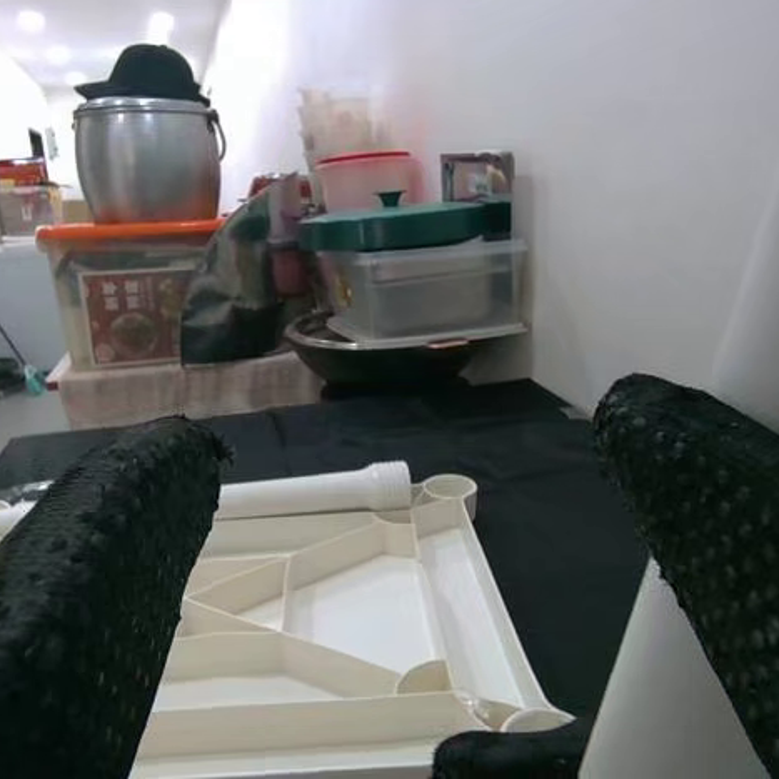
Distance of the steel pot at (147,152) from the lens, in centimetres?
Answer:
~107.8 centimetres
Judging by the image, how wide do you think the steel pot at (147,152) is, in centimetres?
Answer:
~22.7 centimetres
